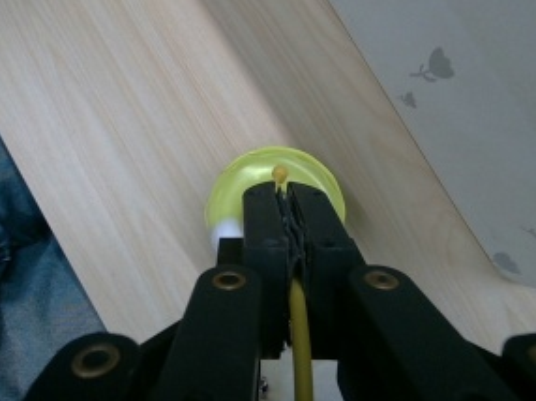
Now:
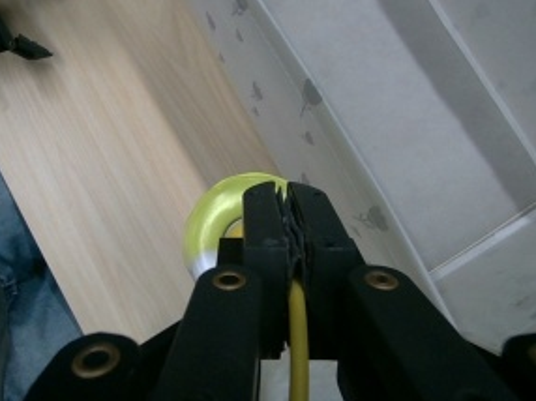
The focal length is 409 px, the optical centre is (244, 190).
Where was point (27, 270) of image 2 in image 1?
[26, 232]
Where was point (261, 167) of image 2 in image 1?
[343, 71]
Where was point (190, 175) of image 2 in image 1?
[240, 84]
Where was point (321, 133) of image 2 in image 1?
out of view
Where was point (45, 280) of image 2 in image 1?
[50, 243]
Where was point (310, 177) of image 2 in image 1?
[454, 47]
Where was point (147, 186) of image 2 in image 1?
[179, 102]
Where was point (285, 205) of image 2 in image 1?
on the gripper
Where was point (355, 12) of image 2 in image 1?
out of view
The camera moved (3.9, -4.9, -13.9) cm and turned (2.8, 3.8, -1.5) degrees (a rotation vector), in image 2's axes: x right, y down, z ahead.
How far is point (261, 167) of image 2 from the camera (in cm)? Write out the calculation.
Same point in image 1: (343, 71)
Lens distortion: small
Without the rotation = (343, 71) rotated by (-2.8, -3.8, 1.5) degrees = (316, 96)
Parallax in y = 96 - 167 = -71 px
Pixels from centre = 96 - 190 = -94 px
Depth = (focal length * move down - pixels from centre * move ahead) / parallax = (409 * (-4.9) - (-94) * (-13.9)) / (-71) = (-2004.1 - 1306.6) / (-71) = -3310.7 / (-71) = 46.6 cm
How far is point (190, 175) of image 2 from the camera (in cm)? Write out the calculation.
Same point in image 1: (240, 84)
Lens distortion: small
Without the rotation = (240, 84) rotated by (-2.8, -3.8, 1.5) degrees = (216, 104)
Parallax in y = 104 - 175 = -71 px
Pixels from centre = 104 - 190 = -86 px
Depth = (focal length * move down - pixels from centre * move ahead) / parallax = (409 * (-4.9) - (-86) * (-13.9)) / (-71) = (-2004.1 - 1195.4) / (-71) = -3199.5 / (-71) = 45.1 cm
